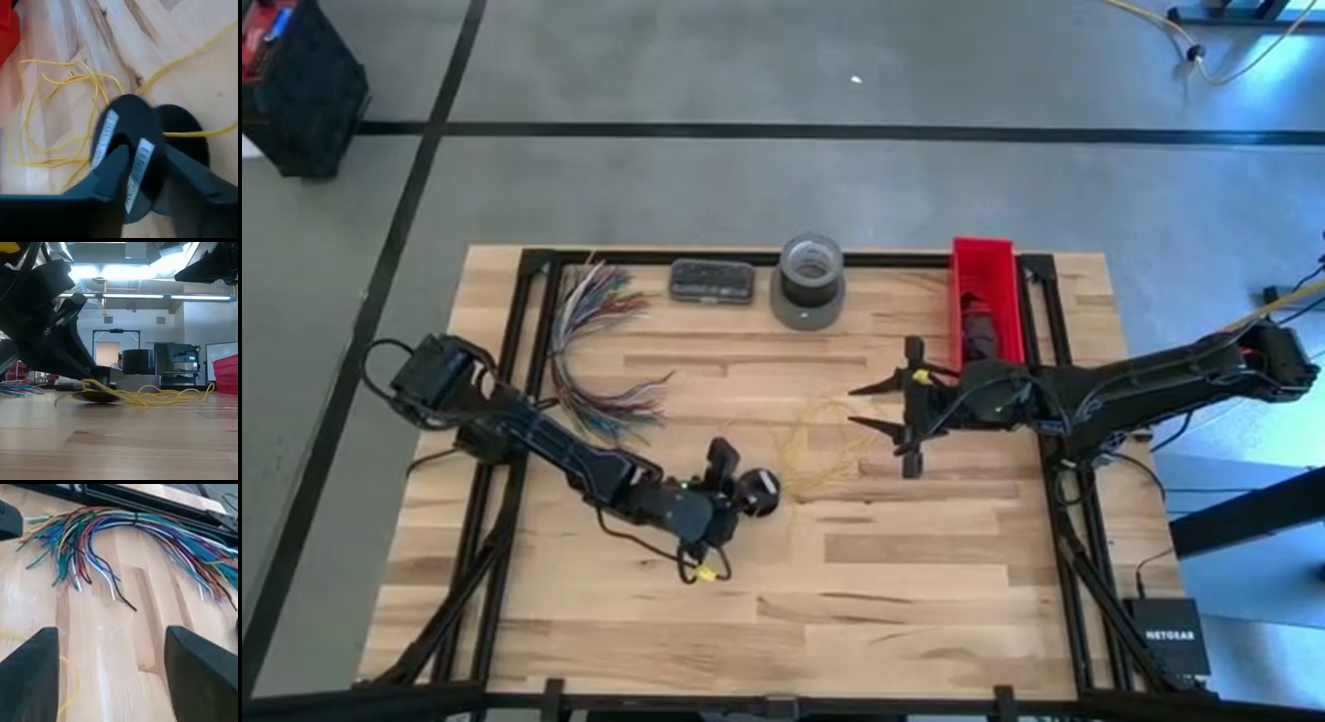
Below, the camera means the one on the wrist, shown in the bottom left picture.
Query: What margin of depth does the spot at (160, 535) have over the spot at (146, 623)?
(a) 15.8 centimetres
(b) 25.9 centimetres
Result: (a) 15.8 centimetres
Query: How far would I have to move to get from the spot at (87, 566) to the spot at (160, 535) in a straight line?
(a) 17.3 centimetres
(b) 30.6 centimetres
Result: (a) 17.3 centimetres
Query: Figure out whether the spot at (98, 612) or the spot at (130, 546) is nearer the camera.
(a) the spot at (98, 612)
(b) the spot at (130, 546)
Result: (a) the spot at (98, 612)
Query: Tell me: the spot at (87, 566) or the spot at (82, 508), which is nearer the camera?
(a) the spot at (82, 508)
(b) the spot at (87, 566)
Result: (b) the spot at (87, 566)
Query: In the actual world, the spot at (130, 546) is how far from the spot at (98, 612)?
(a) 16.4 centimetres
(b) 87.0 centimetres
(c) 28.6 centimetres
(d) 49.9 centimetres
Result: (a) 16.4 centimetres
Query: Please tell me the depth of the spot at (217, 575) as seen from the camera.
(a) 37.2 centimetres
(b) 96.7 centimetres
(c) 155.9 centimetres
(d) 60.0 centimetres
Result: (d) 60.0 centimetres
